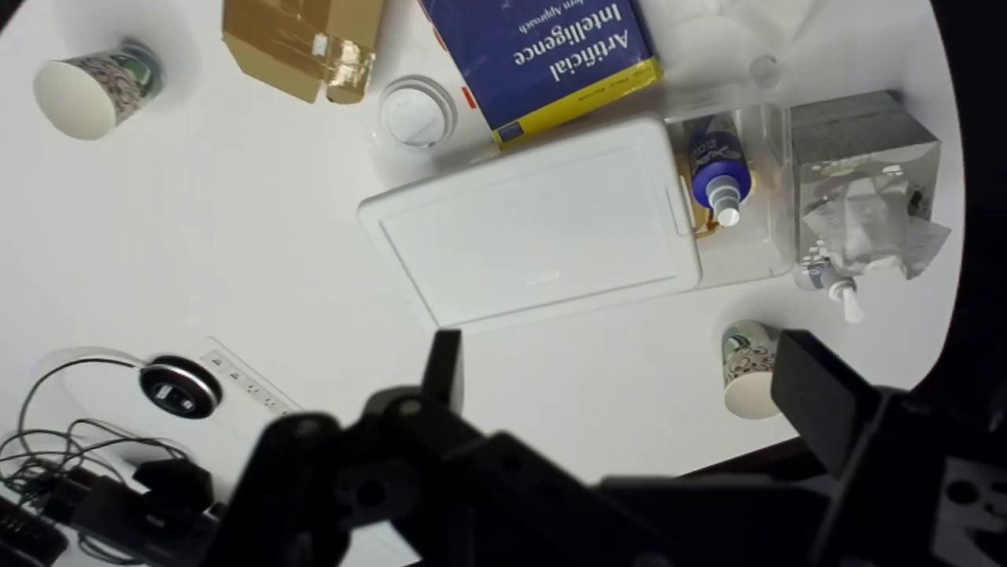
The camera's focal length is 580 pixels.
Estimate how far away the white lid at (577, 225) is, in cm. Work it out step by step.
Real size ≈ 31.7 cm
Opposite edges: (393, 273), (683, 198)
Size in pixels = √((683 - 393)² + (273 - 198)²) = 300 px
Distance from the camera = focal length · real size / size in pixels = 580 · 31.7 / 300 = 61.3 cm
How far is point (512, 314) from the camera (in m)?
0.660
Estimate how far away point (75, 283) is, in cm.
89.0
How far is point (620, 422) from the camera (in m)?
0.919
